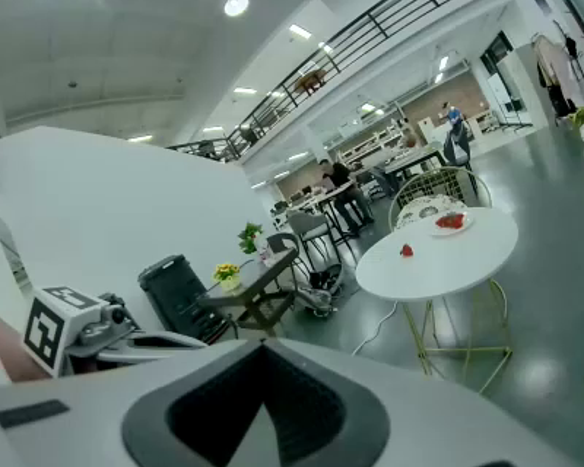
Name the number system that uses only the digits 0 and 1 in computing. Binary
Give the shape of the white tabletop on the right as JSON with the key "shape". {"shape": "round"}
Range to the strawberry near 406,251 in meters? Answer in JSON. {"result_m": 0.64}
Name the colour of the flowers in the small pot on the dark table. Yellow
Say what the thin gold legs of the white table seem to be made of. Metal
